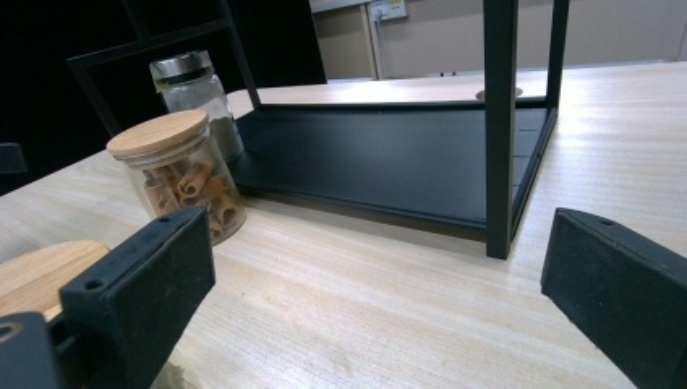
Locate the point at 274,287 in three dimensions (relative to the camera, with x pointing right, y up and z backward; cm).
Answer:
(-4.9, -6.7, -25.5)

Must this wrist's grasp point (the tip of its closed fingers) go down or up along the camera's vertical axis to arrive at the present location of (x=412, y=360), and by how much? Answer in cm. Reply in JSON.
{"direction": "down", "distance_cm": 8.2}

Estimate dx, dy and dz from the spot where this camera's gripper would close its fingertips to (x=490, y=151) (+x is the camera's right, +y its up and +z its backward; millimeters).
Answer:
(75, 31, -89)

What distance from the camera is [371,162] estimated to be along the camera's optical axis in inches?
14.54

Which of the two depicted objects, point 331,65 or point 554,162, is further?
point 331,65

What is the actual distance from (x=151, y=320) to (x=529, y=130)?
37.8 cm

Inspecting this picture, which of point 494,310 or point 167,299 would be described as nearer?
point 167,299

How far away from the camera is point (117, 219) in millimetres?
401

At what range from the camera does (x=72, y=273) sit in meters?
0.144

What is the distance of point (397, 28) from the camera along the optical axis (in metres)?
1.728

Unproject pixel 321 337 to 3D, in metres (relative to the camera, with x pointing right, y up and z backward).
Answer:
(-0.013, -0.086, -0.211)

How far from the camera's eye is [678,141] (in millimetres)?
311

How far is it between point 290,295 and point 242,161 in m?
0.247

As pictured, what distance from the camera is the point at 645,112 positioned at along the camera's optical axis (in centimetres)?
36.9

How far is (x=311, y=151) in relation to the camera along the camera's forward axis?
0.427 meters

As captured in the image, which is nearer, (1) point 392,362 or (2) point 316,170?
(1) point 392,362

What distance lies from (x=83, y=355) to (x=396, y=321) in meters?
0.176

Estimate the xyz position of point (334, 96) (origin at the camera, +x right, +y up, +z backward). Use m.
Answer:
(-0.015, 0.184, -0.660)

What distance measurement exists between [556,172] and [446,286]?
0.546 feet

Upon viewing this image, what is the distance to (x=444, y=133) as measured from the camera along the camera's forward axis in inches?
15.58

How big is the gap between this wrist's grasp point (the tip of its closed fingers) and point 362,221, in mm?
193

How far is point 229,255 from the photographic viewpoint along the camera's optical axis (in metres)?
0.300

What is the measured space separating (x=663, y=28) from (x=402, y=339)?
5.305 ft

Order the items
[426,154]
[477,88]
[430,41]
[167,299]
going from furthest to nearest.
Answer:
1. [430,41]
2. [477,88]
3. [426,154]
4. [167,299]

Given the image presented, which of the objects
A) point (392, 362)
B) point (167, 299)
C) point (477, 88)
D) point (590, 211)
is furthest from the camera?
point (477, 88)

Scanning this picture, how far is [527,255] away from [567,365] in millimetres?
78

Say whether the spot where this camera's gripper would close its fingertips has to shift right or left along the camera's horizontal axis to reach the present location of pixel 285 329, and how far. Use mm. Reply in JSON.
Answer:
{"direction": "left", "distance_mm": 45}
